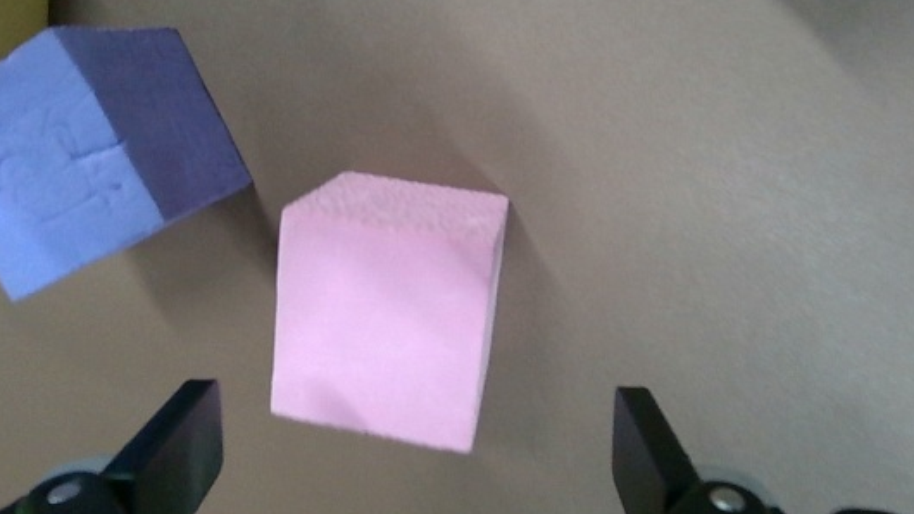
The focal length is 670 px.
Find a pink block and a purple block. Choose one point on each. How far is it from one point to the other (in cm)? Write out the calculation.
Pink block: pixel (388, 263), depth: about 18.1 cm
Purple block: pixel (88, 138), depth: about 18.5 cm
Gap in the image plane: about 9.1 cm
Depth gap = 18.5 - 18.1 = 0.4 cm
Distance = sqrt(gap in the image plane^2 + depth gap^2) = sqrt(9.1^2 + 0.4^2) = 9.1 cm
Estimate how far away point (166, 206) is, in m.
0.191
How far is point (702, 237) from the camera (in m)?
0.226
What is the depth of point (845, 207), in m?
0.218
